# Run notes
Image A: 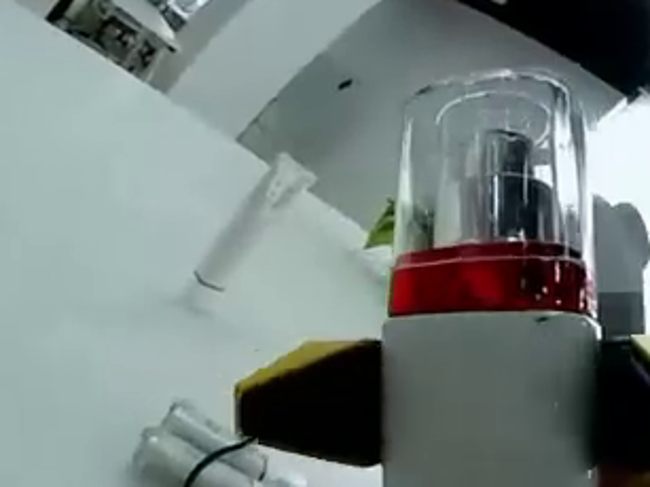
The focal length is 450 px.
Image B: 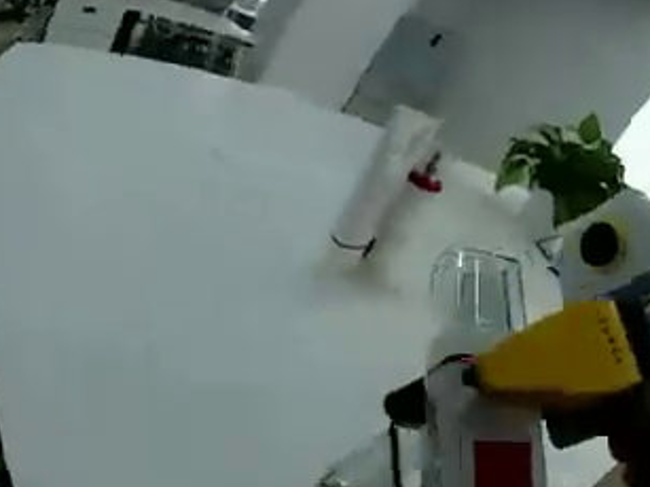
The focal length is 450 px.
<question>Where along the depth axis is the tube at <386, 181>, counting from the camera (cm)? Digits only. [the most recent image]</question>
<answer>44.2</answer>
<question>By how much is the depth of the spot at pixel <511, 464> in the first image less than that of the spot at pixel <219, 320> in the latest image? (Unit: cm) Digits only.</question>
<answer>27.5</answer>
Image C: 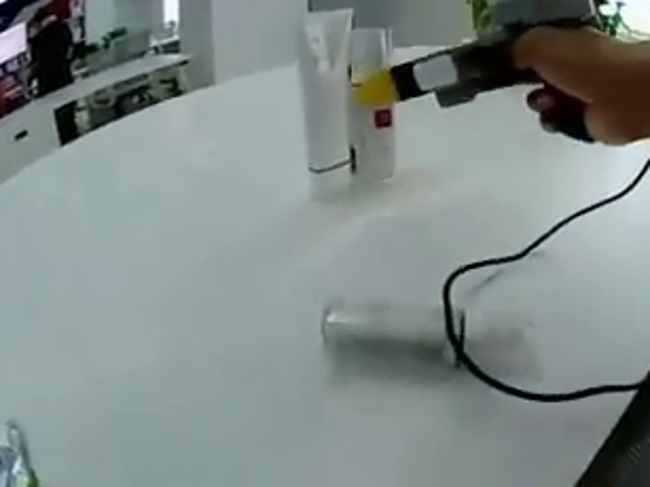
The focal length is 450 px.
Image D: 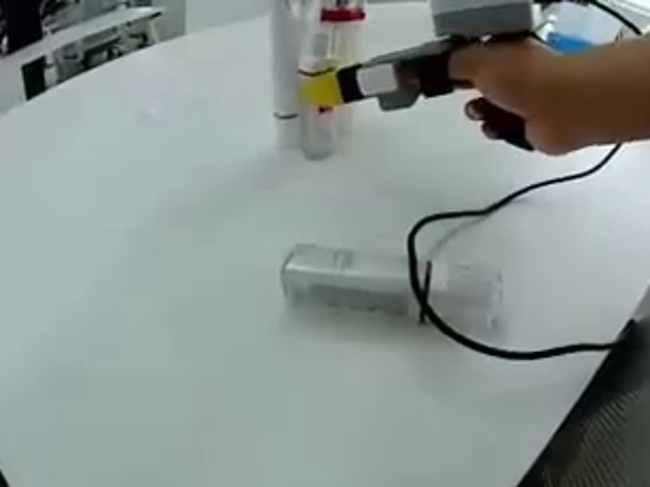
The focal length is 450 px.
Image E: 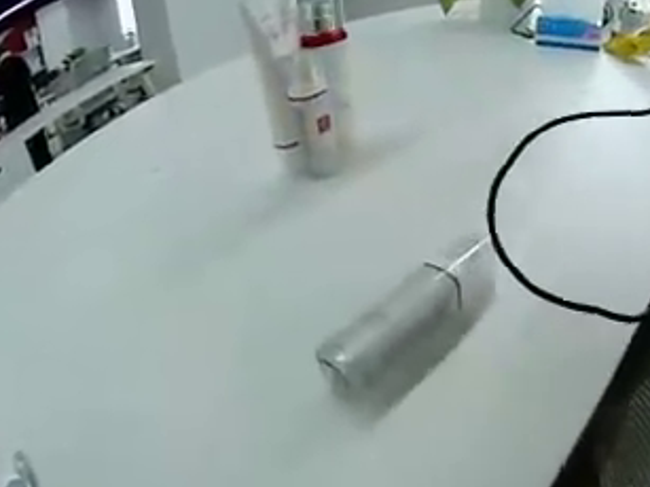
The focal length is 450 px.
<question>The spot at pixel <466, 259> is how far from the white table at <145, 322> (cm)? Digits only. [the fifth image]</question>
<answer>23.5</answer>
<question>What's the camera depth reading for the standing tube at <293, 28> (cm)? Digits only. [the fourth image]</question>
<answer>36.3</answer>
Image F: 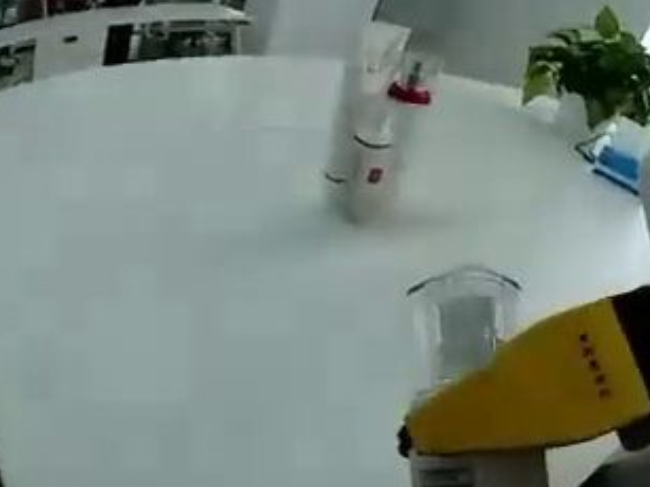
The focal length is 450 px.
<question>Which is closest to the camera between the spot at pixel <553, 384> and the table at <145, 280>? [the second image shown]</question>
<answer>spot at pixel <553, 384></answer>
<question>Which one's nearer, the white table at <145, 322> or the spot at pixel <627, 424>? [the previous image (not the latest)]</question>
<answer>spot at pixel <627, 424></answer>
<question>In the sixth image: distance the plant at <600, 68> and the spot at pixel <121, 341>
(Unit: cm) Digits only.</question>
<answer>110.8</answer>
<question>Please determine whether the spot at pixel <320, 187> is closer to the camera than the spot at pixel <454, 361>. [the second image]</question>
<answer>No</answer>
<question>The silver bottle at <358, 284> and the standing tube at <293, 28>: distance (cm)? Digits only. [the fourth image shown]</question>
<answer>24.6</answer>
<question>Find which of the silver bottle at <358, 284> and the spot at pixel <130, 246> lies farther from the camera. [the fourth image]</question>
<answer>spot at pixel <130, 246></answer>
